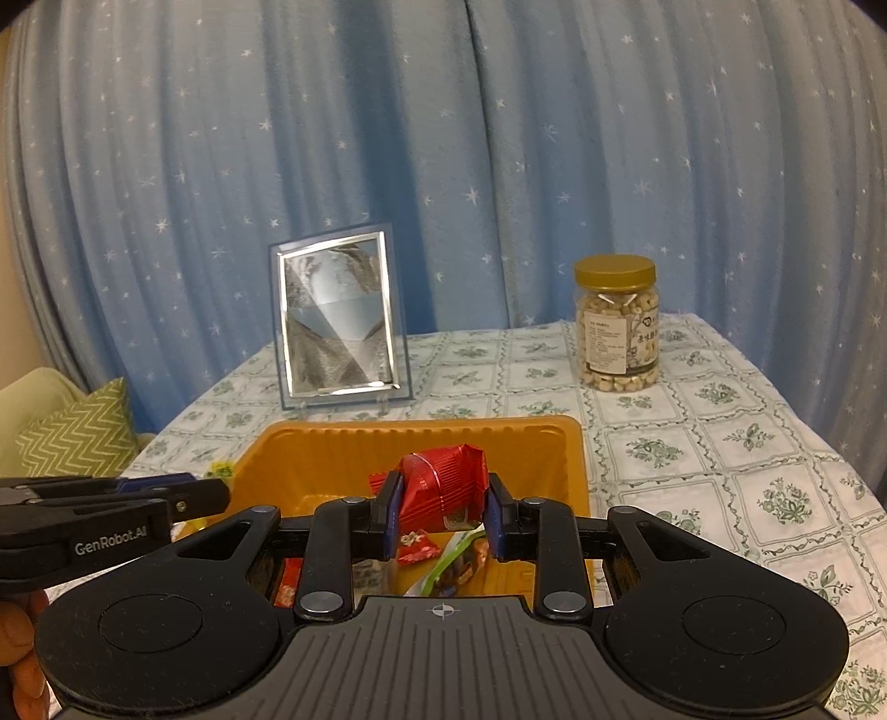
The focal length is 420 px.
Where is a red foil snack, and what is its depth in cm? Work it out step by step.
Position in the image: (444, 481)
Edges: (440, 448), (445, 531)
Size in the image = √((445 − 440)² + (531 − 448)²) = 83 px
Physical size ≈ 2.7 cm
Distance = focal length × physical size ÷ size in the image = 420 × 2.7 ÷ 83 = 13.7 cm
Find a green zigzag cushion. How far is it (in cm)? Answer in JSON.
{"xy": [93, 423], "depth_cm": 72.0}
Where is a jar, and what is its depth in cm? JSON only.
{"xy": [617, 296], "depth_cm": 40.2}
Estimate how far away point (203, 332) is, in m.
0.851
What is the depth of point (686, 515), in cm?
26.6
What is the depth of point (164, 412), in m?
1.026
